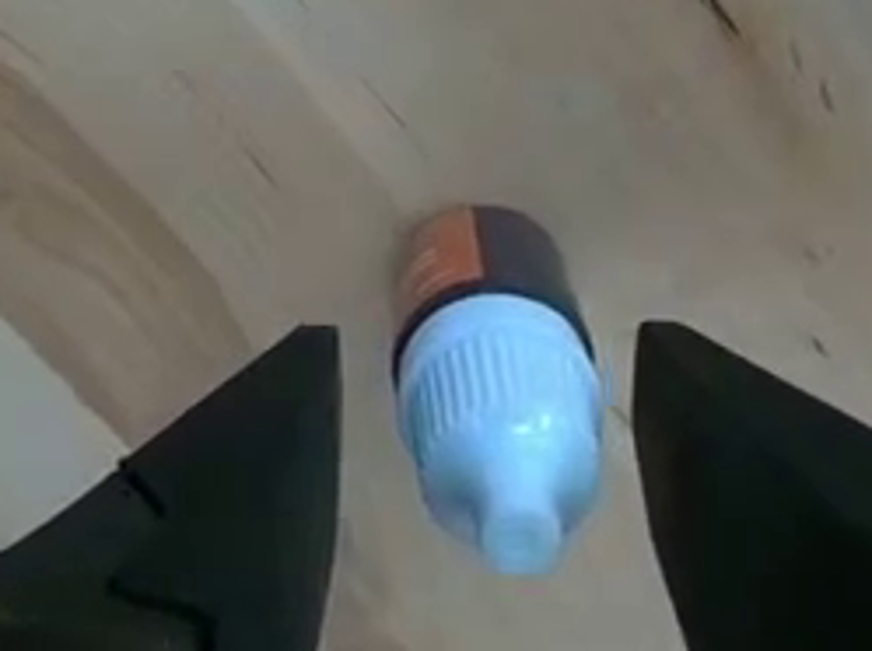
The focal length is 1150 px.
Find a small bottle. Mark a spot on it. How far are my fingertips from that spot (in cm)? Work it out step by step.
Where the fingertips would meet: pixel (516, 388), depth ≈ 10.9 cm
Small bottle: pixel (499, 390), depth ≈ 9.2 cm
Forward = object depth − fingertip depth = 9.2 − 10.9 = -1.7 cm
Right of the fingertips ≈ -0.3 cm
Down from the fingertips ≈ -0.3 cm
Distance = √(forward² + right² + down²) = √((-1.7)² + (-0.3)² + (-0.3)²) = 1.8 cm
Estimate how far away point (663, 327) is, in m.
0.11
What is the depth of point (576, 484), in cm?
9.0
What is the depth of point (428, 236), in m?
0.13
